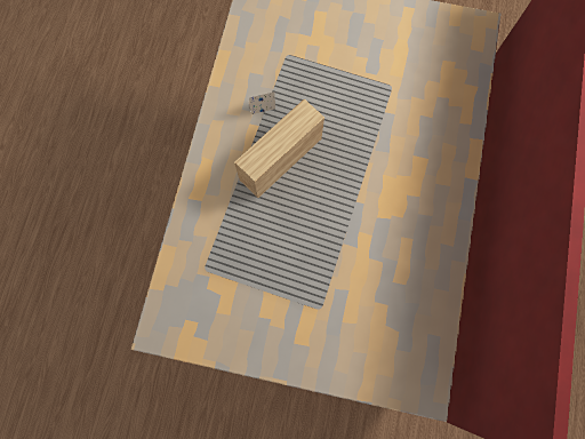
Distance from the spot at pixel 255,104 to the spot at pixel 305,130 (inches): 6.6 in
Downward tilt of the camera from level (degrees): 75 deg
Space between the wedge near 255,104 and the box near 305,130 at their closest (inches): 2.8 in
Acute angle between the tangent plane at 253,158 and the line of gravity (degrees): 90 deg
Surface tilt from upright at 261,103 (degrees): 0 deg
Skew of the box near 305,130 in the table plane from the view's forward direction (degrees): 44 deg
